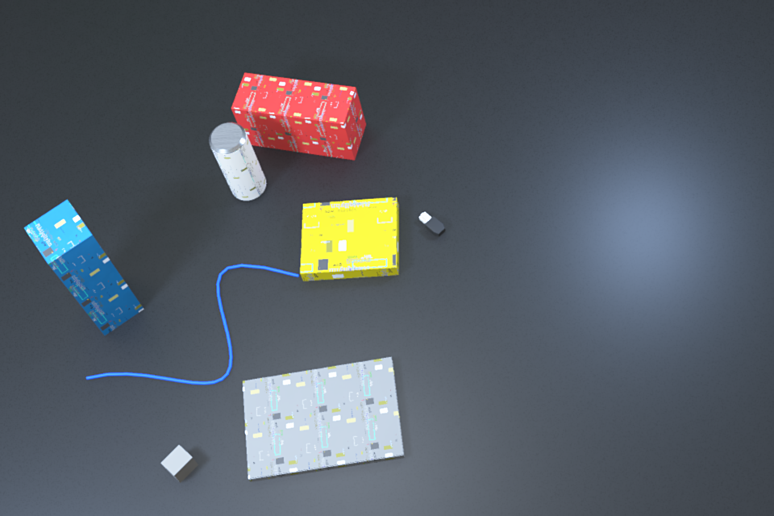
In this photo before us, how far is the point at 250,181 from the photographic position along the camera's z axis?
1.844 m

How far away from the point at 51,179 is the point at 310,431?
0.607 metres

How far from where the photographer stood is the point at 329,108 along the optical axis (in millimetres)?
1827

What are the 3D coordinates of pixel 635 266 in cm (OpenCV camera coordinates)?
(33.9, 1.2, 174.3)

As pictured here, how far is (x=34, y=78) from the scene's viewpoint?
2060 millimetres

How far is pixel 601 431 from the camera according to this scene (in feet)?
5.372

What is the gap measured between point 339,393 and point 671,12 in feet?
2.554

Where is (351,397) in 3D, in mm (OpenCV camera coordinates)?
(-47, 186, 1698)

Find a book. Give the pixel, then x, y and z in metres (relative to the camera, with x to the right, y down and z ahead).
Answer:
(322,419), at (-0.086, 0.214, 1.689)

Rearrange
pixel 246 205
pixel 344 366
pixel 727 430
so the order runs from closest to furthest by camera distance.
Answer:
pixel 727 430, pixel 344 366, pixel 246 205

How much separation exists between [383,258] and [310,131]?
0.224 meters

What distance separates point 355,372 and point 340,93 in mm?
411

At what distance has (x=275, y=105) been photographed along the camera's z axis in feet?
6.050

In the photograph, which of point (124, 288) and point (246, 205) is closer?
point (124, 288)

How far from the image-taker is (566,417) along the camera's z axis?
5.425 ft

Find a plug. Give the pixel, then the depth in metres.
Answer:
(432, 224), 1.807 metres

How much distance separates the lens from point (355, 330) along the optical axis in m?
1.758

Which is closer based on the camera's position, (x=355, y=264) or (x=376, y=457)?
(x=376, y=457)

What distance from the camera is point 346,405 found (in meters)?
1.693
